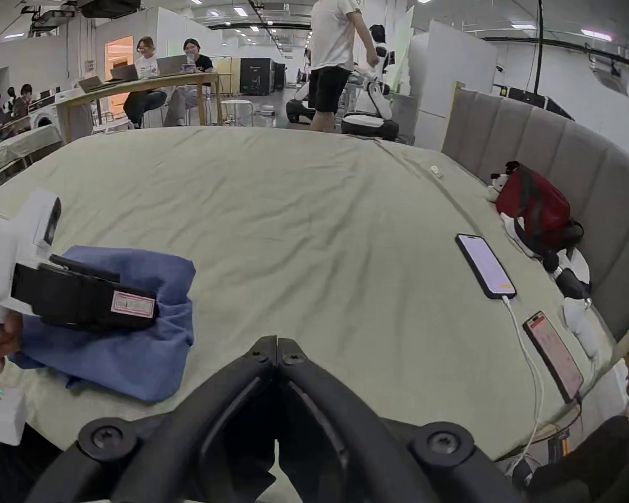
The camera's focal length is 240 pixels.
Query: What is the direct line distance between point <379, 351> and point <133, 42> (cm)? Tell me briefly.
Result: It comes to 805.1 cm.
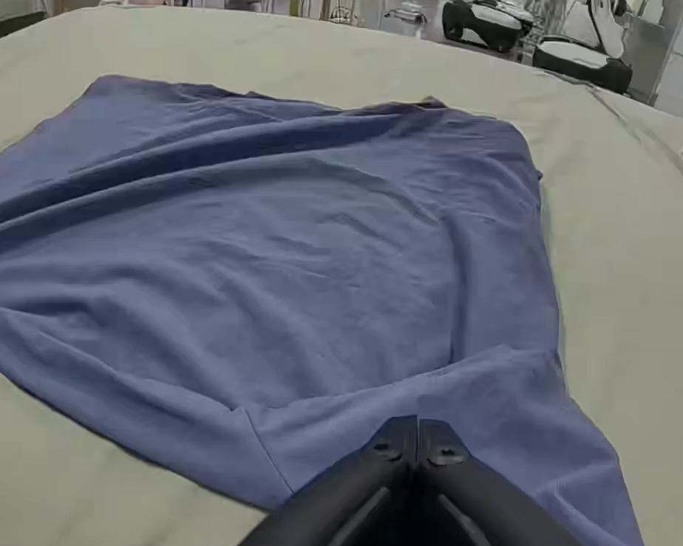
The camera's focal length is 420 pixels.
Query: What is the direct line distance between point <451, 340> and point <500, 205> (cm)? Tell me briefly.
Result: It comes to 15.1 cm.
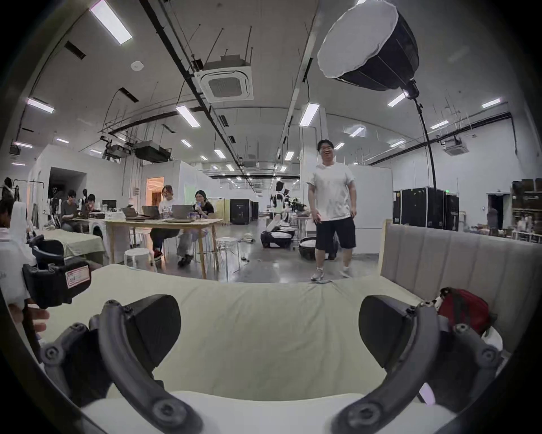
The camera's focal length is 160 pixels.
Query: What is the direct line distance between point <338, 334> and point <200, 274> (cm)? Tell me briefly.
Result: It comes to 200.0 cm.
